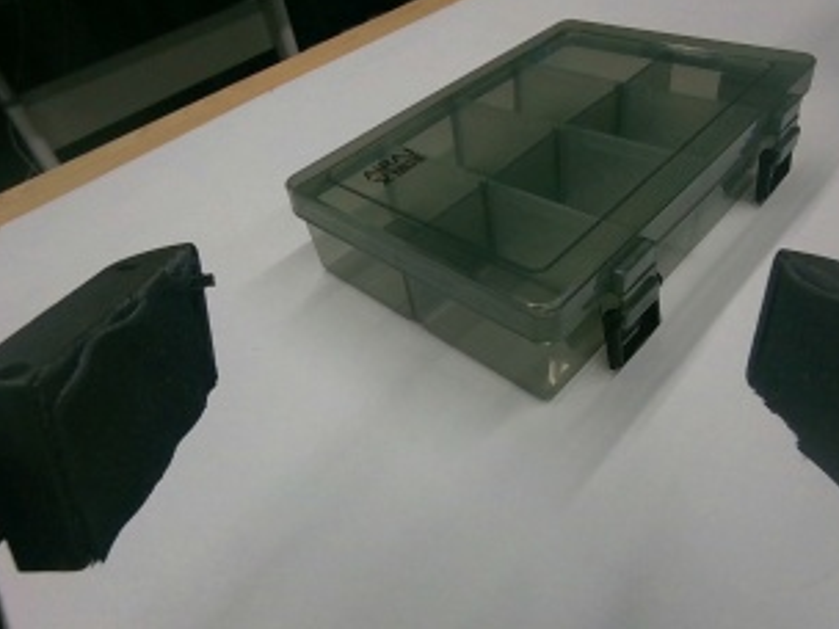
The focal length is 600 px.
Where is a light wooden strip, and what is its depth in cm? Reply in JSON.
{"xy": [78, 166], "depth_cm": 44.1}
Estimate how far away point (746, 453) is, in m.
0.18
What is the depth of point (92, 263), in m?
0.30
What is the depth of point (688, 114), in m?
0.26
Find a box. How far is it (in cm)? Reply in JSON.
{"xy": [509, 211], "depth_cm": 22.0}
